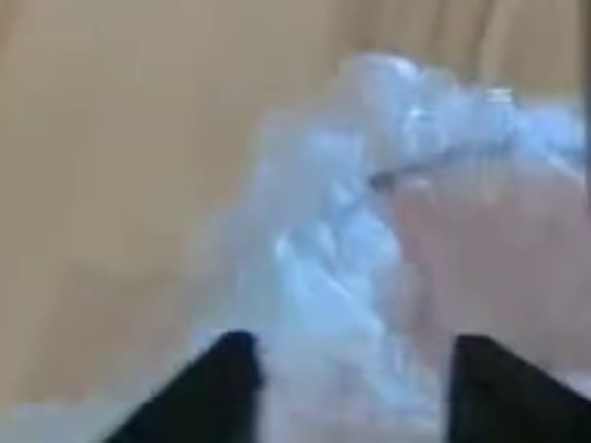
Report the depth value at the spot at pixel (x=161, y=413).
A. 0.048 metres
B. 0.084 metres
B
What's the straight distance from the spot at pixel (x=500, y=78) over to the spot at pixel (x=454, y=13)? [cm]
1.8 centimetres
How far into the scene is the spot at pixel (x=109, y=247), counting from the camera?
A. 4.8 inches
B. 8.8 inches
B
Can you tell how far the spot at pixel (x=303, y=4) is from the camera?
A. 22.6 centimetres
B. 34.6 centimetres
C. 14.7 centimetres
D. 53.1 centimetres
A
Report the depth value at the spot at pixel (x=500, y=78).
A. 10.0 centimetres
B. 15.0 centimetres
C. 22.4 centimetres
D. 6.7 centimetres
C
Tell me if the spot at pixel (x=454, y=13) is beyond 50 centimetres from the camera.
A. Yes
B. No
B
